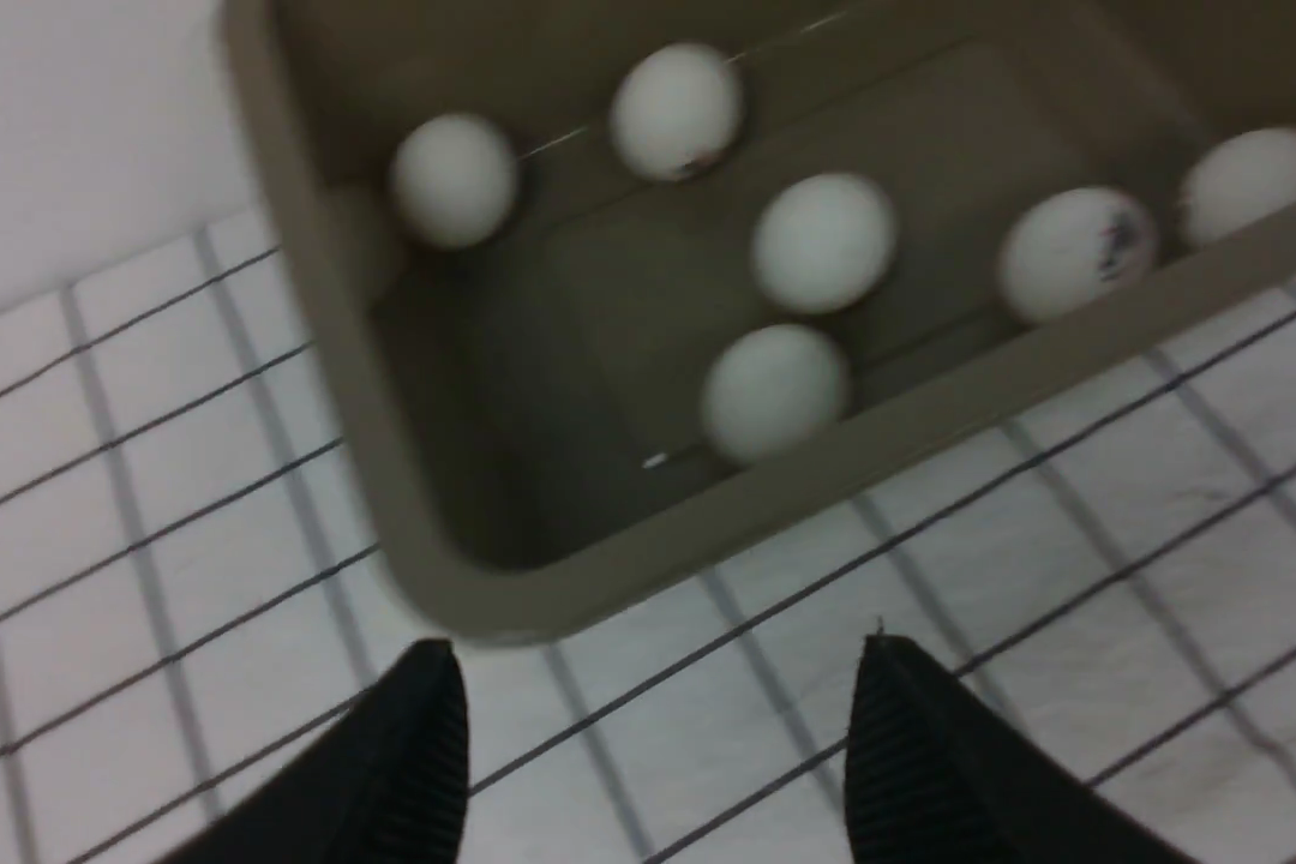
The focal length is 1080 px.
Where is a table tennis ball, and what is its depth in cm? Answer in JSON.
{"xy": [678, 109], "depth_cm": 33.9}
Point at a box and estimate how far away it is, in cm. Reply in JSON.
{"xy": [517, 352], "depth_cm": 34.3}
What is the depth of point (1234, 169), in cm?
31.8
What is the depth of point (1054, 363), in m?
0.224
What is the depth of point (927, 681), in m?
0.103
